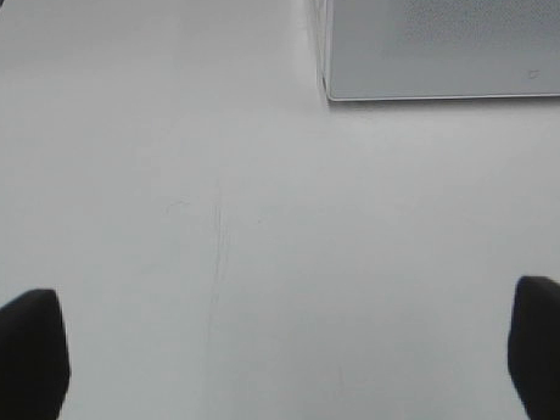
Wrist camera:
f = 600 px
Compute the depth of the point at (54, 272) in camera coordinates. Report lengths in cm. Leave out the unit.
44.5
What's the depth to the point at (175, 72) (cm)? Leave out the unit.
59.1
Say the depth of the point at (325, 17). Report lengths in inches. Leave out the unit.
19.5
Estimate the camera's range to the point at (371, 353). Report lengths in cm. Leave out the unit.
39.7
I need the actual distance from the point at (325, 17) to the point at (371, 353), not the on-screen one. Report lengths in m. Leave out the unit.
0.274
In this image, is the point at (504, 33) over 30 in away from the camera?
No.
